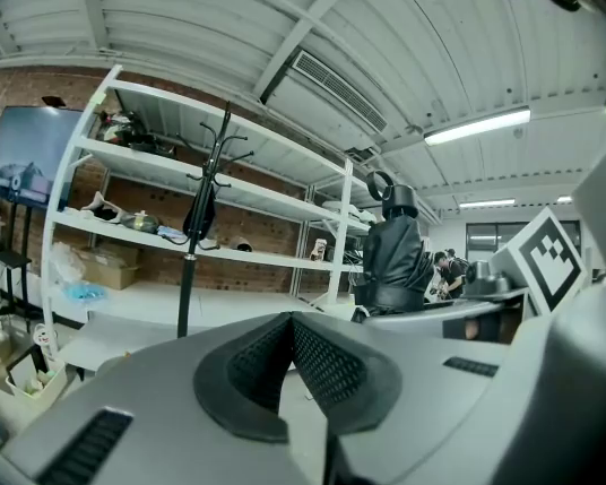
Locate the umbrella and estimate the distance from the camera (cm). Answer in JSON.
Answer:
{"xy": [391, 258], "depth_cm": 14.7}

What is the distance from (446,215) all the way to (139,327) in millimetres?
6225

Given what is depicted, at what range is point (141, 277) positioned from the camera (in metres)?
1.068

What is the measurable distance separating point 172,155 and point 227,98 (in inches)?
47.61

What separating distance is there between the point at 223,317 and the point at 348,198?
135.7 centimetres

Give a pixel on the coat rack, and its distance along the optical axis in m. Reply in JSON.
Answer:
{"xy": [193, 242], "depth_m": 0.680}

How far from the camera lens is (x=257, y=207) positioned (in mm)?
1569

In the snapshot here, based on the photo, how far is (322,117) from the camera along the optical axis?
1.579 metres

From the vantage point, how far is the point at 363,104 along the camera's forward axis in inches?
55.24

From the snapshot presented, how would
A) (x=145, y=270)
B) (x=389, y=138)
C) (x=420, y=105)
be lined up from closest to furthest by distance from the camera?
(x=145, y=270)
(x=420, y=105)
(x=389, y=138)

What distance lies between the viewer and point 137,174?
2.890ft

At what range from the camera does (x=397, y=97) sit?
138.7cm

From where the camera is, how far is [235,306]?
1.164 metres

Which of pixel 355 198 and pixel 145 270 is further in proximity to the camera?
pixel 355 198

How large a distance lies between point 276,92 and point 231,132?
29.95 inches

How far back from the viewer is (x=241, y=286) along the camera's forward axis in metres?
1.600

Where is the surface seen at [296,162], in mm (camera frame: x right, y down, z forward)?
(-46, -701, 1394)

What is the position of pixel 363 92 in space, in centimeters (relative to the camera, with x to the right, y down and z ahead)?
(70.4, -162.7, 144.0)

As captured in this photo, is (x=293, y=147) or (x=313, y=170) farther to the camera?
(x=313, y=170)
